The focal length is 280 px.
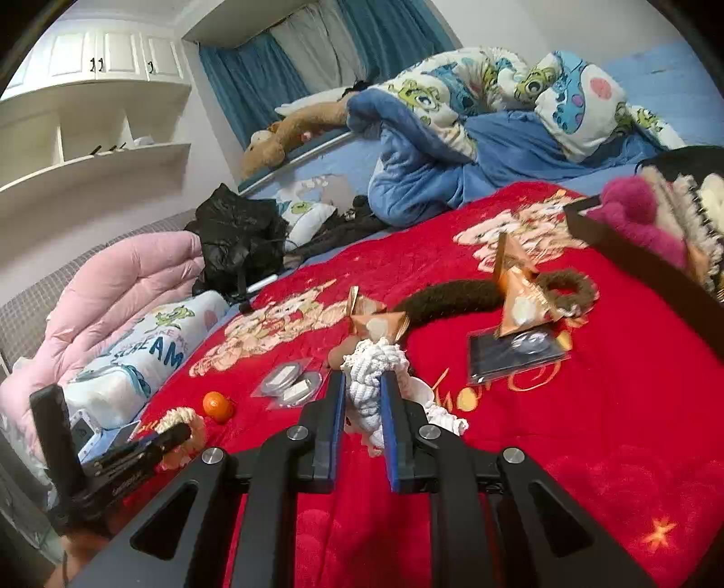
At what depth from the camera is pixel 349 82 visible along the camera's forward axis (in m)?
1.487

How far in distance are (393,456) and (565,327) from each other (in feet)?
0.594

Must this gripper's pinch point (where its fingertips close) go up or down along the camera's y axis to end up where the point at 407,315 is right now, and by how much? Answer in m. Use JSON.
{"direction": "up", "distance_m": 0.027}

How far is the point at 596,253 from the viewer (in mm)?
231

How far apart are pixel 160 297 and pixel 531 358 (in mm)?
1224

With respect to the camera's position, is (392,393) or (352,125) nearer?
(392,393)

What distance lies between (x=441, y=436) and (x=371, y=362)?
5.4cm

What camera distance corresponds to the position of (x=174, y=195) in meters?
1.438

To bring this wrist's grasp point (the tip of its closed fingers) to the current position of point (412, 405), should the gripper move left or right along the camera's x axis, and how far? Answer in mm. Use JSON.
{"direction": "right", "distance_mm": 18}

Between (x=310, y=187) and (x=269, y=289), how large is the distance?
0.808m

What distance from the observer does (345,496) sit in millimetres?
144

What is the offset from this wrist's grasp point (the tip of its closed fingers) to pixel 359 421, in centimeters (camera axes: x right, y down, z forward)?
(-0.2, 1.6, -0.8)

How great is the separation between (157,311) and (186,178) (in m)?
1.187

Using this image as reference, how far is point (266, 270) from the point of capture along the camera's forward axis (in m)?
1.073

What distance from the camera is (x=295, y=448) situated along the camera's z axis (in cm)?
7.2

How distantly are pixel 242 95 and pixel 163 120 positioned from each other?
64.3cm

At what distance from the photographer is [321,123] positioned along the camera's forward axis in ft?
3.833

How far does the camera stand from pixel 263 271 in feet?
3.494

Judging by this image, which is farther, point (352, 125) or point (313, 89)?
point (313, 89)

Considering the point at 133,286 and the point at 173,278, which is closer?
the point at 133,286

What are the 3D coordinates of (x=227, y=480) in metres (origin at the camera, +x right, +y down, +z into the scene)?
(-0.038, 0.050, 0.062)

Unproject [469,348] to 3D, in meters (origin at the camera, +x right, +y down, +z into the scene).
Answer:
(0.092, 0.035, 0.219)

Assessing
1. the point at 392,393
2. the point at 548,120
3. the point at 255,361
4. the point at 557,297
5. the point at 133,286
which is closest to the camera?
the point at 392,393

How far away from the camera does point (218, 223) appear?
1082mm

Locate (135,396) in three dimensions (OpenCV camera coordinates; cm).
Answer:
(-45.7, 18.3, 40.6)

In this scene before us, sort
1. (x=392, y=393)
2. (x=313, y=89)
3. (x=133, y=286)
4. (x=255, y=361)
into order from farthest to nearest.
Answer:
1. (x=313, y=89)
2. (x=133, y=286)
3. (x=255, y=361)
4. (x=392, y=393)

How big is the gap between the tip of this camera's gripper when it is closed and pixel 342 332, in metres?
0.241
